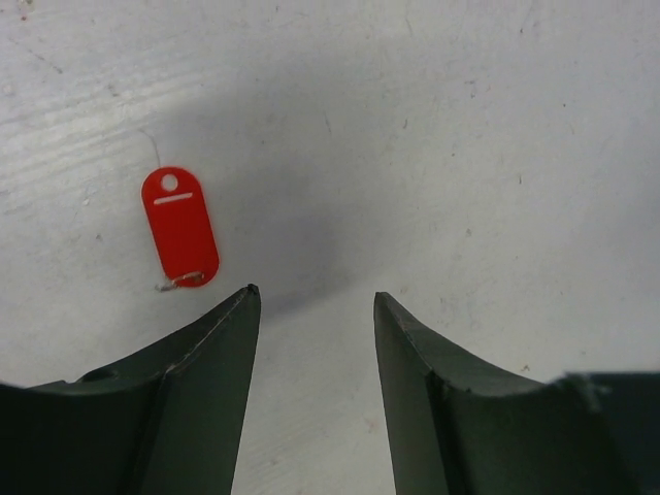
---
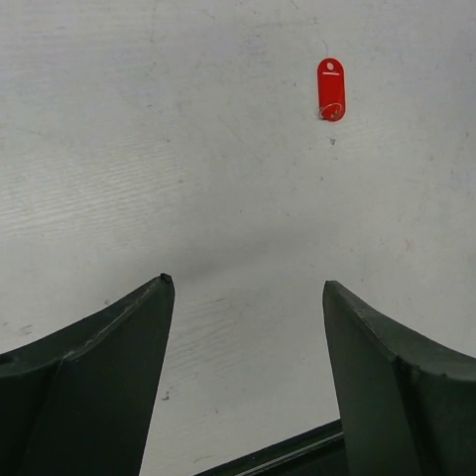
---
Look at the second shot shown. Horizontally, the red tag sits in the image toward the right.
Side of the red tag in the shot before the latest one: left.
